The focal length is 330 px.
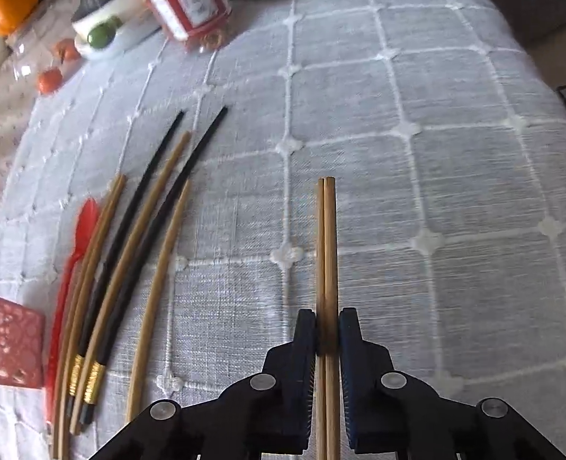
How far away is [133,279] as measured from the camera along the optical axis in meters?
0.194

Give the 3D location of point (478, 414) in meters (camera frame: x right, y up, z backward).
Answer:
(0.044, -0.043, -0.057)

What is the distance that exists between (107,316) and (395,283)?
17.9 centimetres

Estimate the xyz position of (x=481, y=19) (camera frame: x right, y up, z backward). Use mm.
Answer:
(152, 174, -188)

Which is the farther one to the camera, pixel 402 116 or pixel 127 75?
pixel 127 75

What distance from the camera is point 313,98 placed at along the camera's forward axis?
20.3 centimetres

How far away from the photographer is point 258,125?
208 millimetres

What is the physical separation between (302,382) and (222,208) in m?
0.132

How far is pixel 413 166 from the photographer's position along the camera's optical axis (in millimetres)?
164

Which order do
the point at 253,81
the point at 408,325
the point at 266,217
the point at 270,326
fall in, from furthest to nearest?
the point at 253,81 → the point at 266,217 → the point at 270,326 → the point at 408,325

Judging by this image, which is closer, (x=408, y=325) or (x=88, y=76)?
(x=408, y=325)

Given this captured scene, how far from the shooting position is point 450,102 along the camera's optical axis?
0.559ft

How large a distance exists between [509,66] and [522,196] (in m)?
0.104

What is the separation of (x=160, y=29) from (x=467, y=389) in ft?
1.428

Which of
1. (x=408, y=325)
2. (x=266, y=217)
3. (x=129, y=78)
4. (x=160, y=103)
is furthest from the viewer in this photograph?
(x=129, y=78)

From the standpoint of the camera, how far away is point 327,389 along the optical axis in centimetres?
10.6

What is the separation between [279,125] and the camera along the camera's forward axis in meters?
0.203

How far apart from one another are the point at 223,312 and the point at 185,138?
127 mm

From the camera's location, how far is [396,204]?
0.525 ft

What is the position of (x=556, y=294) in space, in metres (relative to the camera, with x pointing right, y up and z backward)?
(0.130, -0.031, -0.114)

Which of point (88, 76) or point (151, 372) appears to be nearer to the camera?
point (151, 372)

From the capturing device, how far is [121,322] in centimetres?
18.8

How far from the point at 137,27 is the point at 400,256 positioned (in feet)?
1.167
